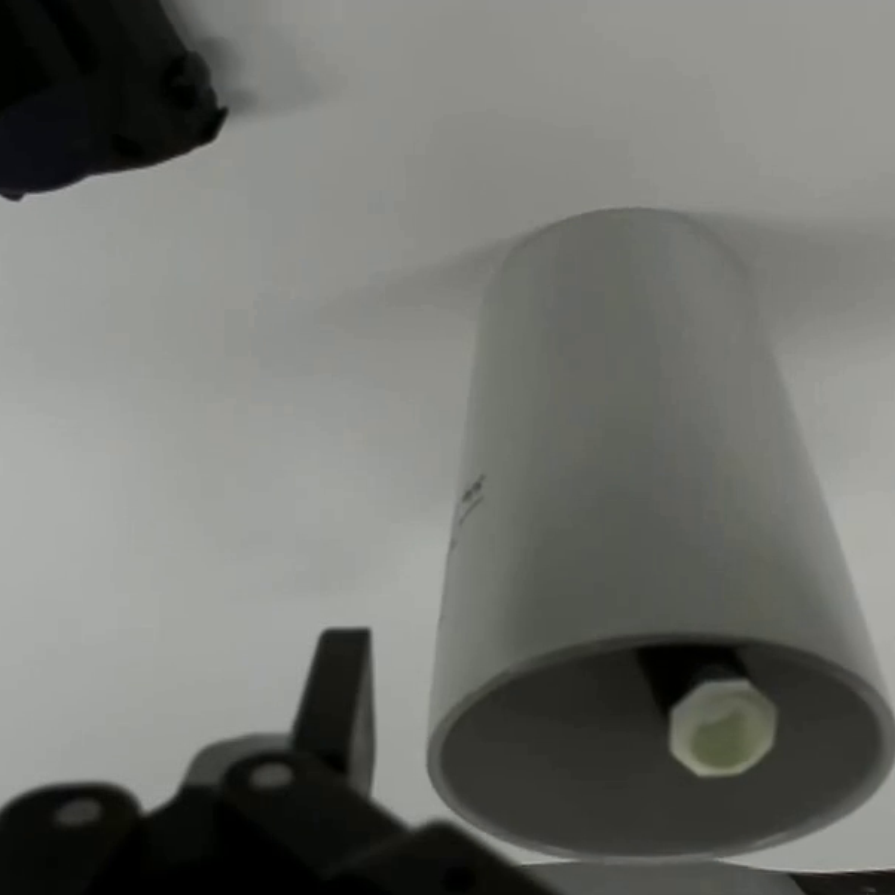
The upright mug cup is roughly 7.7 cm across.
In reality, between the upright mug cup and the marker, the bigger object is the upright mug cup.
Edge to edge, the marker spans 1.4 cm.
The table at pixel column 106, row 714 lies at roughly 44.4 cm from the camera.
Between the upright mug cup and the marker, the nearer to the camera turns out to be the marker.
